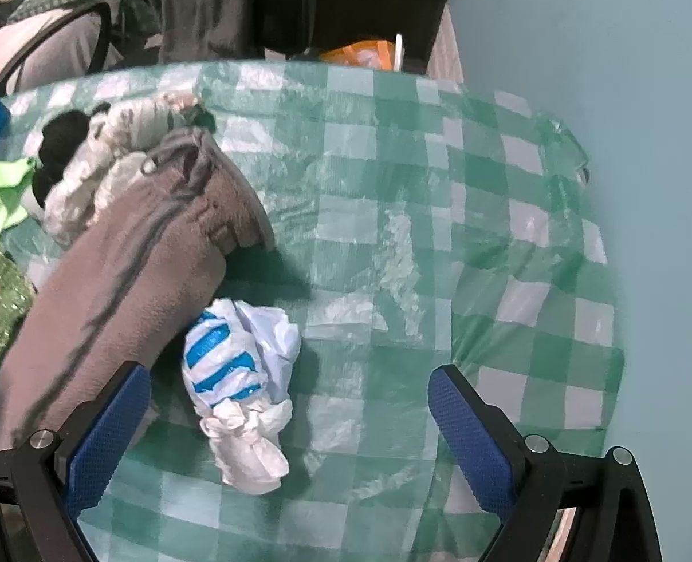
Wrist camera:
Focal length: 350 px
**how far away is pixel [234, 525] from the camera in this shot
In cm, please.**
approximately 15.8 cm

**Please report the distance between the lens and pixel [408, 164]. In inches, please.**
approximately 8.9 in

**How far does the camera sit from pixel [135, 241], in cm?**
approximately 13.3 cm

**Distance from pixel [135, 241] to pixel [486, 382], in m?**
approximately 0.199 m

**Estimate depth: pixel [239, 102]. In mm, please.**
approximately 231 mm

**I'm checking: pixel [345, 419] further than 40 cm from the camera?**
no

